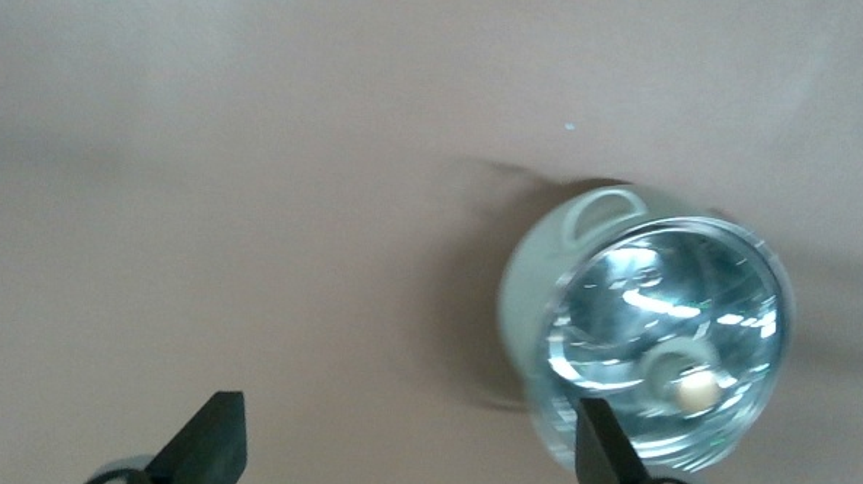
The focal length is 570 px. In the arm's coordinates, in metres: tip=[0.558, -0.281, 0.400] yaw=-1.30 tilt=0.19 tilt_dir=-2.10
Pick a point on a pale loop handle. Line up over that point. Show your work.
Pale loop handle: pixel (577, 236)
Where the gripper would land: (380, 186)
Offset right in the image ≈ 0.159 m
Offset up in the image ≈ -0.030 m
Image right, in the arm's axes = (cos(yaw), sin(yaw)) = (cos(-1.30), sin(-1.30)) = (0.267, -0.964)
Image up, in the arm's axes = (-sin(yaw), cos(yaw)) = (0.964, 0.267)
Move = offset right * image right + offset up * image up = 0.159 * (0.267, -0.964) + (-0.030) * (0.964, 0.267) = (0.014, -0.161) m
New position = tip + move = (0.558, -0.281) + (0.014, -0.161) = (0.572, -0.442) m
Length of the move = sqrt(0.014^2 + (-0.161)^2) = 0.162 m
Lined up to begin with (within 0.02 m)? 0.162 >= 0.02, so no
